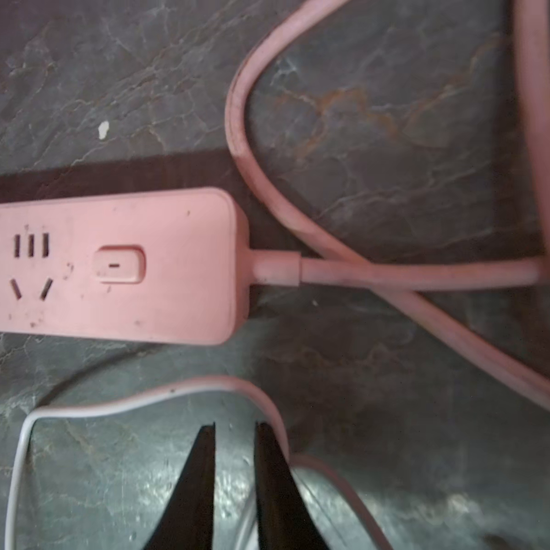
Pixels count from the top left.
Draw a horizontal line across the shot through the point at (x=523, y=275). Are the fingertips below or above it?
below

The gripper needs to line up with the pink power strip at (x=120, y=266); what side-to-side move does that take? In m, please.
0.035 meters to the left

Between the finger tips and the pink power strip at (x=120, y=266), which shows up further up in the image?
the pink power strip at (x=120, y=266)

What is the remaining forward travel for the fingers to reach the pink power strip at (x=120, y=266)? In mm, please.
~25 millimeters

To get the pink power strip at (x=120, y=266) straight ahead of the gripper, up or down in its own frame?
up

